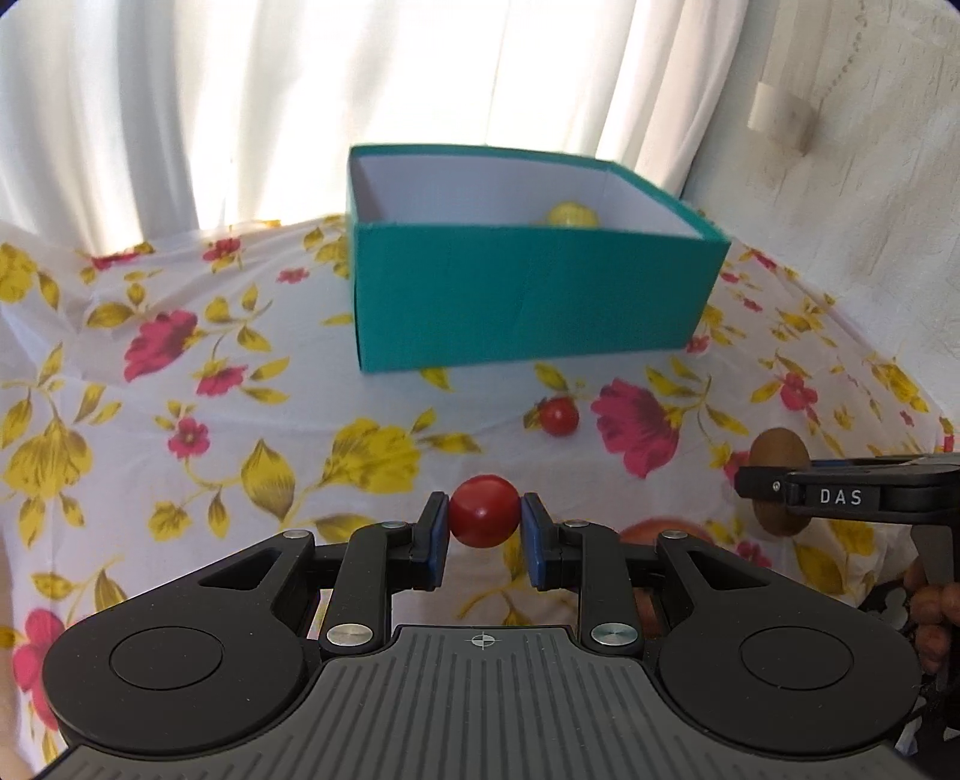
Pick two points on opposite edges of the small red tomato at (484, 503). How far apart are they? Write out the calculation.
Actual size ≈ 2.3 cm
Edges: (484, 474), (484, 547)
Size in the image = 547 - 474 = 73 px
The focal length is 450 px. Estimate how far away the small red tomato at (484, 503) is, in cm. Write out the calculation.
Distance from the camera = focal length × actual size / size in the image = 450 × 2.3 / 73 = 14.2 cm
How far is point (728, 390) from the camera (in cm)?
33.9
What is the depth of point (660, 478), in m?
0.27
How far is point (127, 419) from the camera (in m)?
0.23
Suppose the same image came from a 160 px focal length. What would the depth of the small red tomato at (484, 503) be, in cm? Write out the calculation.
Distance from the camera = focal length × actual size / size in the image = 160 × 2.3 / 73 = 5.0 cm
